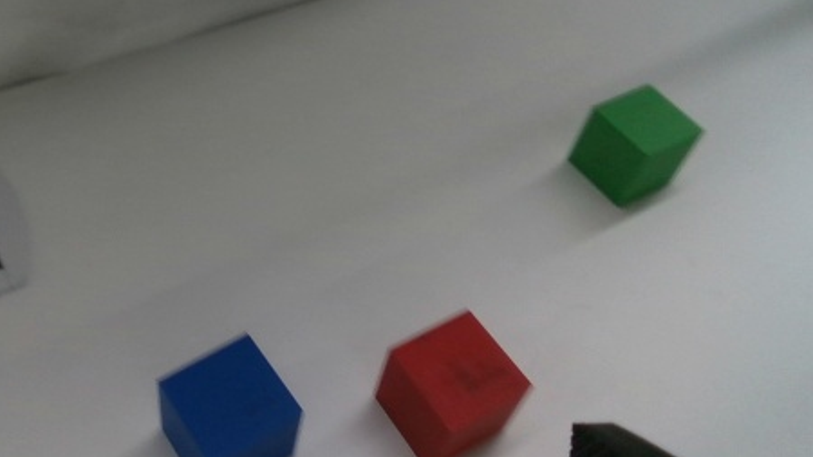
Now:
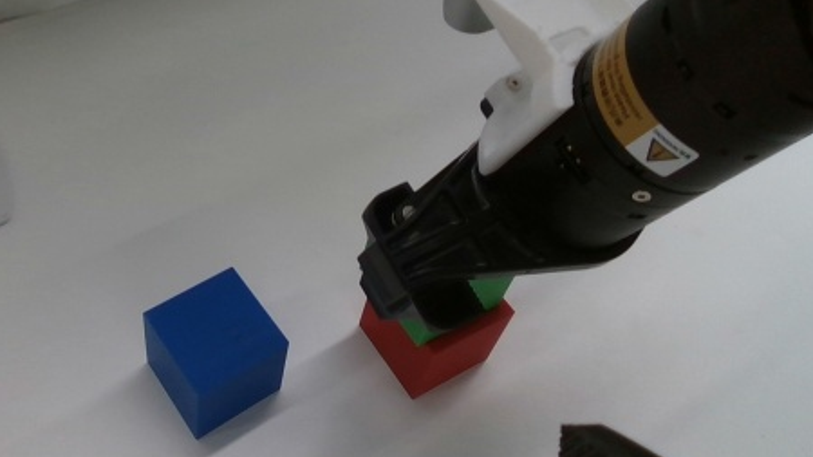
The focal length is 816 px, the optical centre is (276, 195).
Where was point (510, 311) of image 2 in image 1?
[525, 381]
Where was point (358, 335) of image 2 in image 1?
[373, 405]
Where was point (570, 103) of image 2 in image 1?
moved
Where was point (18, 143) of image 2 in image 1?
[39, 203]
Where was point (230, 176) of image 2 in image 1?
[246, 238]
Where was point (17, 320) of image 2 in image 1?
[33, 383]
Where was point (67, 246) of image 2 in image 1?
[84, 308]
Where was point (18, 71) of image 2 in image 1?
[41, 131]
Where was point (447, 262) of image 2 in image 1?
moved
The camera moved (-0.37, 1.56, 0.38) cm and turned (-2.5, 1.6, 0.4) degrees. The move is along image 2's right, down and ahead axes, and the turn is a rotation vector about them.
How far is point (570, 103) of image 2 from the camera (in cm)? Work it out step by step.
Same point in image 1: it moved, so can't triangulate
Depth by eye: about 23.7 cm
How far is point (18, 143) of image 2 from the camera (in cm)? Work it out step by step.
Same point in image 1: (39, 203)
Lens distortion: small
Without the rotation = (39, 203) rotated by (2.5, -1.6, -0.4) degrees = (14, 169)
Parallax in y = 169 - 143 = 26 px
Pixels from centre = 169 - 195 = -26 px
Depth = (focal length * move down - pixels from centre * move ahead) / parallax = (816 * 1.56 - (-26) * 0.38) / 26 = (1272.96 - (-9.88)) / 26 = 1282.84 / 26 = 49.3 cm
